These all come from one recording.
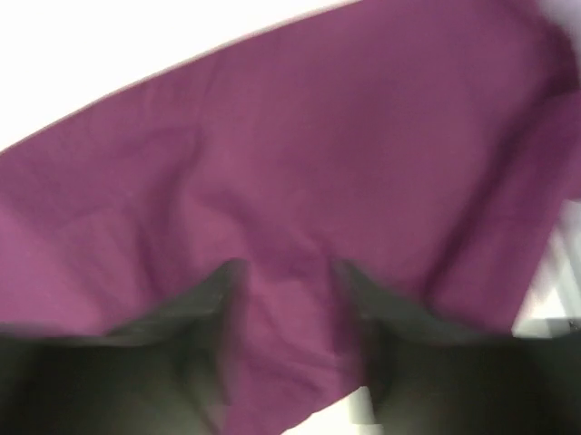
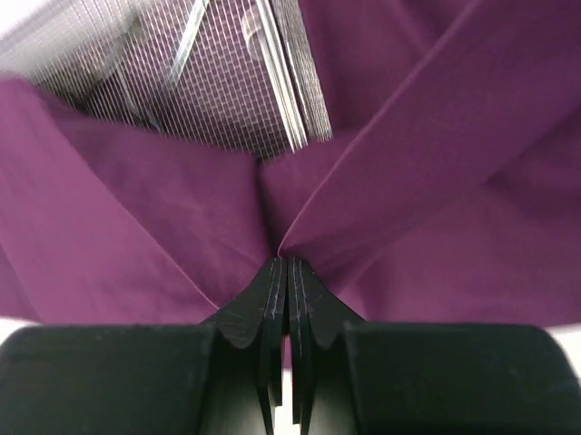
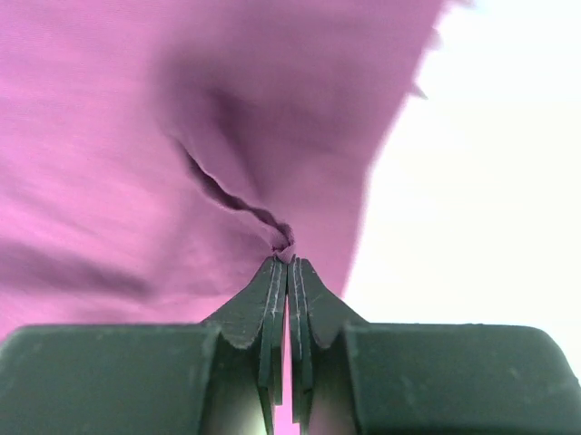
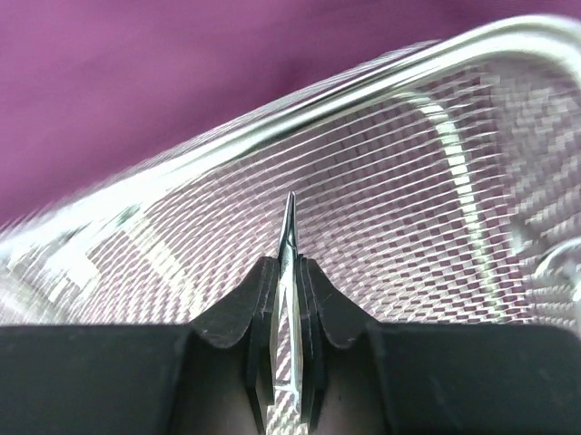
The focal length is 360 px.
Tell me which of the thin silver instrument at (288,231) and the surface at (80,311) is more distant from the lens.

The surface at (80,311)

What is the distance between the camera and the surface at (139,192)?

16.8cm

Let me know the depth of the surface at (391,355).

3.1cm

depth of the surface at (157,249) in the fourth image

18.7cm

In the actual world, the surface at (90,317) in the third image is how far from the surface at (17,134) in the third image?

11.2cm

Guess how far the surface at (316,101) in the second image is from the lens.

25.4cm

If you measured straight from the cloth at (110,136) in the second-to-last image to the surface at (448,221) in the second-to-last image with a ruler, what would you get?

21.5cm

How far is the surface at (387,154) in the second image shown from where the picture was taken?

15.3cm

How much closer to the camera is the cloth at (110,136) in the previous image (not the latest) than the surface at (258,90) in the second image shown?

7.8cm

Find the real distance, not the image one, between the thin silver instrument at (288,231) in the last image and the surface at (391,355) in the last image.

11.0cm

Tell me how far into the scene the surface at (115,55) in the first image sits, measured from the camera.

24.2cm

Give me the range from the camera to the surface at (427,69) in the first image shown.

26.4cm

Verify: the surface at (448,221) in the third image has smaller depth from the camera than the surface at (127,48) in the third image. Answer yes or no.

No

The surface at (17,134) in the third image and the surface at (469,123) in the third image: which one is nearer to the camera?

The surface at (17,134) in the third image

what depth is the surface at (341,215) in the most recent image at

16.8cm

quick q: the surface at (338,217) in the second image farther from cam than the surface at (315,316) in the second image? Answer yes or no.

Yes

